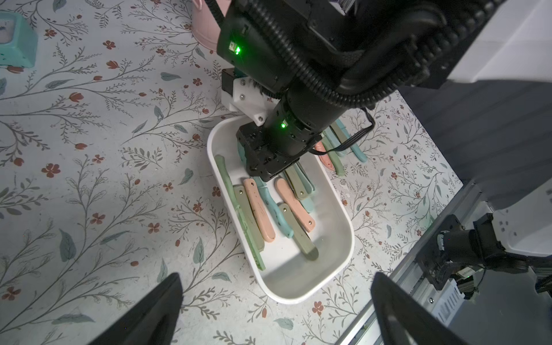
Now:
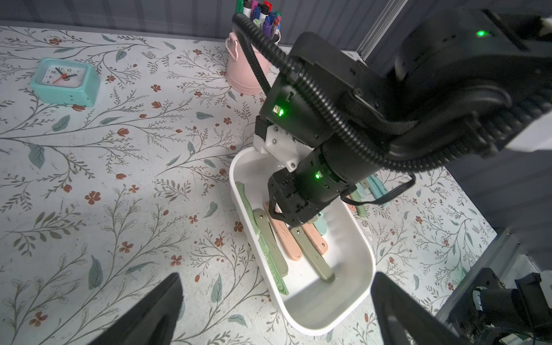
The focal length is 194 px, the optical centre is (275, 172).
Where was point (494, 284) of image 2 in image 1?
[456, 228]
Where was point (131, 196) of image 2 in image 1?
[96, 167]
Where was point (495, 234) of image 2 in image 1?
[461, 184]
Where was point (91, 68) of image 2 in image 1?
[22, 19]
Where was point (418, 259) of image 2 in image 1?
[391, 211]
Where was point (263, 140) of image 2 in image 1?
[230, 95]
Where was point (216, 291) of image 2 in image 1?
[197, 253]
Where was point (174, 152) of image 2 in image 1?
[140, 118]
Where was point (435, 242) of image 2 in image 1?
[407, 195]
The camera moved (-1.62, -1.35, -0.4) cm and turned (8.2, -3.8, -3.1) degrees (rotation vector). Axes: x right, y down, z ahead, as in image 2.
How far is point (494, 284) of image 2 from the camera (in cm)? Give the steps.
Same point in image 1: (456, 228)
Lens distortion: small, but non-square pixels can throw off triangulation
Depth ≈ 42.6 cm
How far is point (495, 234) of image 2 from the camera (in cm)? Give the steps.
Same point in image 1: (461, 184)
Lens distortion: small
With the camera's turn undone = (461, 184) rotated by (-8.2, 3.8, 3.1) degrees = (491, 226)
Disparity in y = 226 − 234 = -8 px, too small to triangulate
Depth ≈ 52.7 cm
